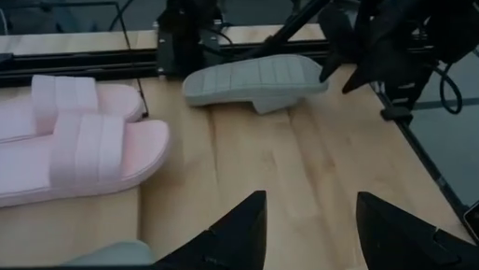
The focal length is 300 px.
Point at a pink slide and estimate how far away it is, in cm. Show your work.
Position in the image: (102, 153)
Edge pixels: (69, 113), (80, 195)
Size in the image = √((80 - 69)² + (195 - 113)²) = 83 px
Real size ≈ 10.1 cm
Depth = focal length · real size / size in the image = 300 · 10.1 / 83 = 36.5 cm
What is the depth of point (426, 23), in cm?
43.3
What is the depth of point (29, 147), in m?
0.363
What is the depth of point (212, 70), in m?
0.536
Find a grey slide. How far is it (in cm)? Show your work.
Position in the image: (269, 81)
Edge pixels: (185, 98), (318, 76)
Size in the image = √((318 - 185)² + (98 - 76)²) = 135 px
Real size ≈ 22.9 cm
Depth = focal length · real size / size in the image = 300 · 22.9 / 135 = 50.9 cm
